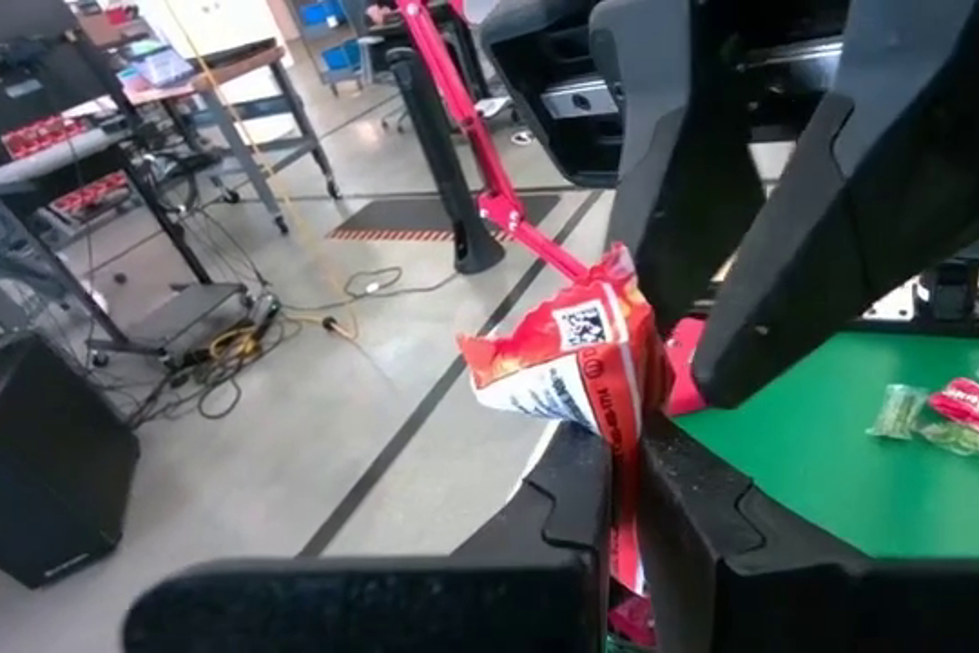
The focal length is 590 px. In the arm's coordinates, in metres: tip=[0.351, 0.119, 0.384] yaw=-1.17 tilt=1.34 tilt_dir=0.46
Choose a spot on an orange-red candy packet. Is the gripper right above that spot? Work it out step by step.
Orange-red candy packet: at (573, 354)
Spot straight below the gripper: (623, 434)
Gap right in the image ~ -0.005 m
Gap up in the image ~ -0.002 m
Image right, in the arm's axes = (cos(yaw), sin(yaw)) = (cos(-1.17), sin(-1.17)) = (0.390, -0.921)
Image up, in the arm's axes = (-sin(yaw), cos(yaw)) = (0.921, 0.390)
Move = gap right * image right + gap up * image up = -0.005 * (0.390, -0.921) + (-0.002) * (0.921, 0.390) = (-0.004, 0.004) m
New position = tip + move = (0.351, 0.119) + (-0.004, 0.004) = (0.347, 0.123) m
Distance to move = sqrt((-0.004)**2 + 0.004**2) = 0.006 m
Lined up (within 0.02 m)? 0.006 < 0.02, so yes
